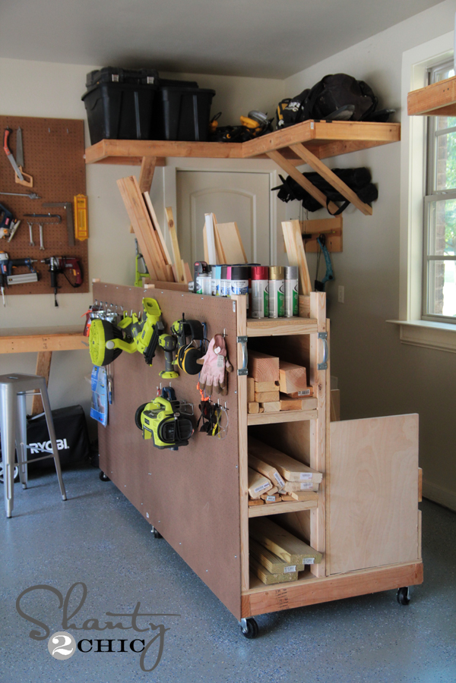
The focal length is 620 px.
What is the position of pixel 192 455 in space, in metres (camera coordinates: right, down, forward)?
(-0.14, 0.46, 2.51)

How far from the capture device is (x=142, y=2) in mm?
3225

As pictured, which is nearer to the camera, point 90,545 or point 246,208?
point 90,545

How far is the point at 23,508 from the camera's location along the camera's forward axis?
352 centimetres

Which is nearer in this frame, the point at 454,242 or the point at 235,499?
the point at 235,499

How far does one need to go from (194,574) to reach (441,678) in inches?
43.7

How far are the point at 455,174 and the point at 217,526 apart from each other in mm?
2285

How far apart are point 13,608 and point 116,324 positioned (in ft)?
4.63

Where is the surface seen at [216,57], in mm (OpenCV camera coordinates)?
(-75, -1946, 4242)

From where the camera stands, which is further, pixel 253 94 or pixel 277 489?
pixel 253 94

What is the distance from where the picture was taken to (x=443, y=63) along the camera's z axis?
332 centimetres

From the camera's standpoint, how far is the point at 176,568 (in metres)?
2.76

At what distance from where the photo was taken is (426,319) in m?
3.55

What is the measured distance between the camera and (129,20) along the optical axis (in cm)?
350

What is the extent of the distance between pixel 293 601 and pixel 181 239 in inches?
120

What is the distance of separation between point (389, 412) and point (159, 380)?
5.30 ft

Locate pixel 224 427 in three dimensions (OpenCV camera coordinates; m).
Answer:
(-0.01, 0.30, 2.19)

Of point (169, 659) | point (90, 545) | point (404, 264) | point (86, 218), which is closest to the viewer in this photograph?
point (169, 659)

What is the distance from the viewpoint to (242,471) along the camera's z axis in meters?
2.13

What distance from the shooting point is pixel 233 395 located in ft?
6.93

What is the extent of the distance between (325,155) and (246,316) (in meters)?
2.45

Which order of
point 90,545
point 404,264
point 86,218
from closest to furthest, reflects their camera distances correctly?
point 90,545 → point 404,264 → point 86,218

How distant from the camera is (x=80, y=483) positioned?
393 centimetres
